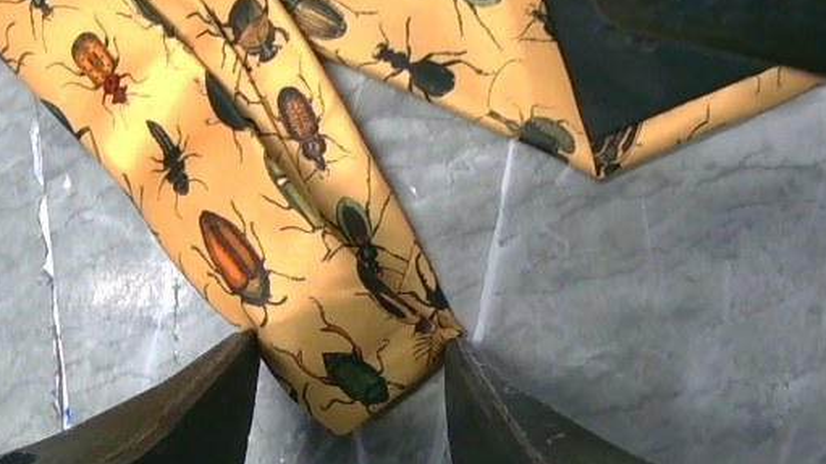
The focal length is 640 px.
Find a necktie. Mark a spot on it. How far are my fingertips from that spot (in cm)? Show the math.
Where the fingertips would meet: pixel (349, 352), depth ≈ 14.9 cm
Necktie: pixel (147, 37), depth ≈ 16.1 cm
Forward = object depth − fingertip depth = 16.1 − 14.9 = 1.2 cm
Right of the fingertips ≈ -5.2 cm
Down from the fingertips ≈ -7.9 cm
Total distance = √(forward² + right² + down²) = √(1.2² + (-5.2)² + (-7.9)²) = 9.5 cm
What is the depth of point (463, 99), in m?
0.152
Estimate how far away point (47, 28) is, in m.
0.169
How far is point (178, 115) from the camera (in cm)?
15.6
